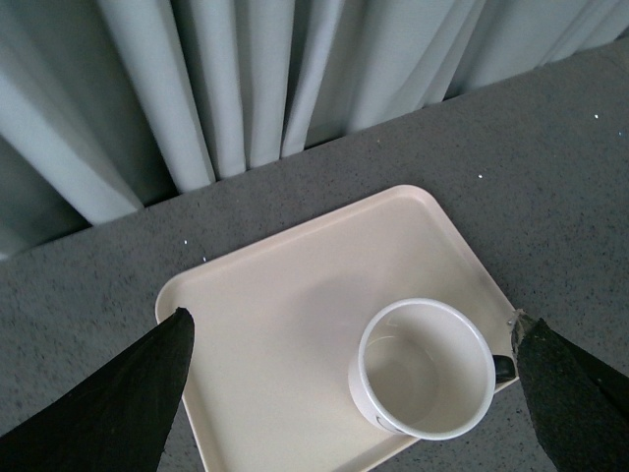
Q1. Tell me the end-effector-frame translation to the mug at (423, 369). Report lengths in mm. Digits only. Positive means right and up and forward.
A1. (88, -202, 166)

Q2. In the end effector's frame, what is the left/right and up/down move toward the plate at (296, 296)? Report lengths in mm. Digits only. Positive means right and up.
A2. (-25, -164)

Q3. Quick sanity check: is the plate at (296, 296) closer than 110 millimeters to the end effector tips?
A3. No.

